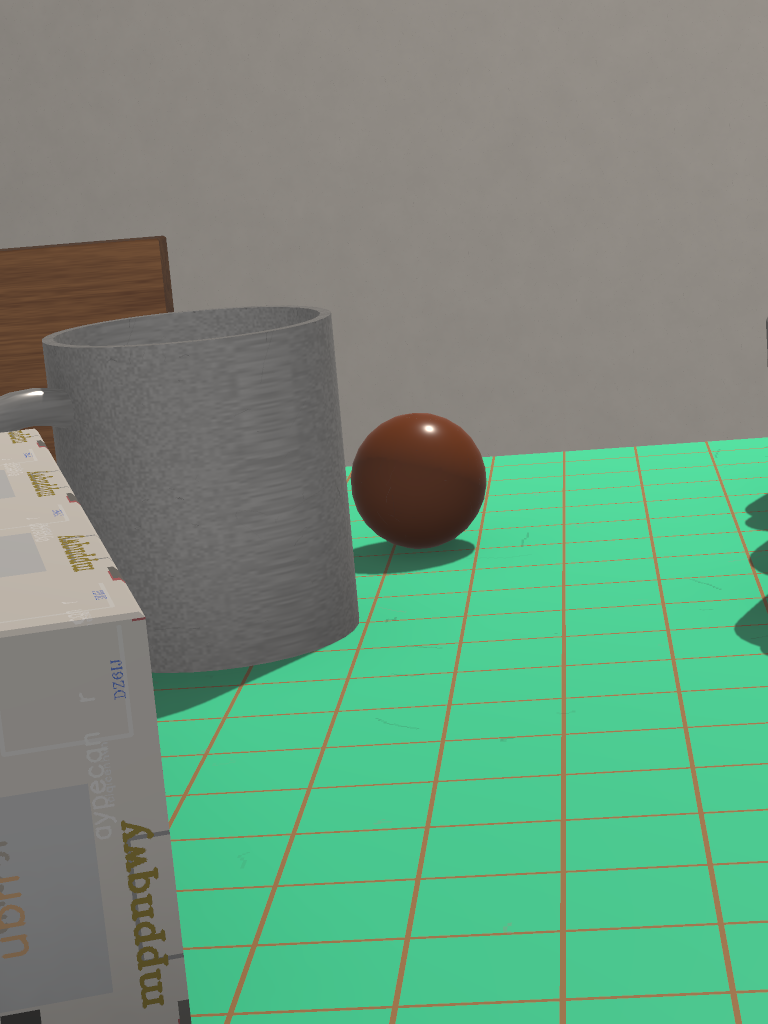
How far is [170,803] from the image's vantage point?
0.45m

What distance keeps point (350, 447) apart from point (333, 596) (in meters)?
3.46

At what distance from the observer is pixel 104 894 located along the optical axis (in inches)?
12.75

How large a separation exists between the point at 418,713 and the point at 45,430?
10.315ft

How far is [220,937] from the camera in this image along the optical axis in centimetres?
37.2

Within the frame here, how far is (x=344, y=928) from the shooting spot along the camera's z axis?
0.37m

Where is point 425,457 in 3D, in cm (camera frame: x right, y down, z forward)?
(1.3, -1.7, 63.9)

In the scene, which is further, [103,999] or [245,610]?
[245,610]

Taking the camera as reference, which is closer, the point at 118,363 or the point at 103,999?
the point at 103,999

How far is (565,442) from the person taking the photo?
3.90 metres

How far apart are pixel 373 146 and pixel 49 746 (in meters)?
3.63

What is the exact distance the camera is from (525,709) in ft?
1.60

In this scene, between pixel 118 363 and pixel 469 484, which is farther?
pixel 469 484

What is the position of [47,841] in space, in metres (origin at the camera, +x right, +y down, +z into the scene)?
(-0.052, 0.050, 0.320)

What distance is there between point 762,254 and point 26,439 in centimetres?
334.9

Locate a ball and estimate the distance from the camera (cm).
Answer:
(418, 480), 63.8 cm

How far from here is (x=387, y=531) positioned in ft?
2.13

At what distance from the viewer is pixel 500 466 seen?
78.6 centimetres
